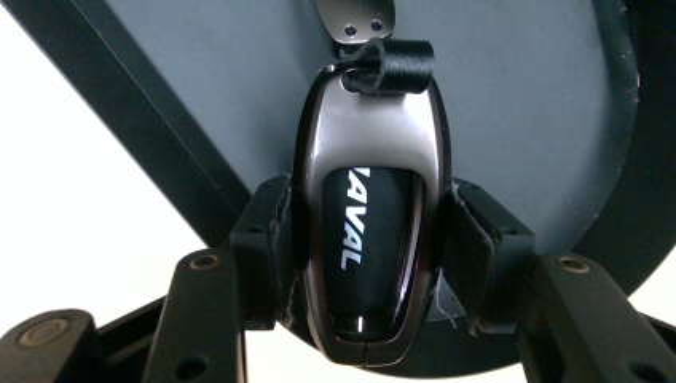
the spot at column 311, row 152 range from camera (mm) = 81
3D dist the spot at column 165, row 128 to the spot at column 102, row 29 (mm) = 33
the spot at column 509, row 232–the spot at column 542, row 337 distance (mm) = 20
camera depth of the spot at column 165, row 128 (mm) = 111
